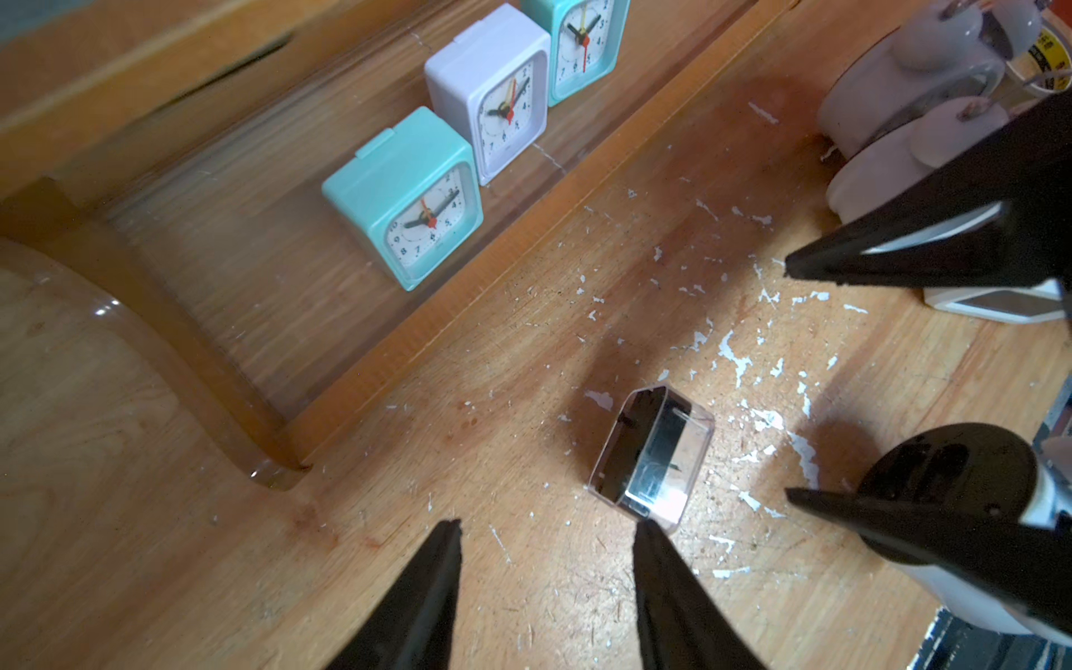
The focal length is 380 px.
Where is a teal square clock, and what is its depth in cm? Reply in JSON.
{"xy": [403, 191], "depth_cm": 15.7}
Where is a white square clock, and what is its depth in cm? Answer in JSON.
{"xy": [486, 75], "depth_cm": 17.7}
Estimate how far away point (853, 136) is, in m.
0.262
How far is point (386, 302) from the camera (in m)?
0.221
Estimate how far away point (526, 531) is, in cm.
20.6
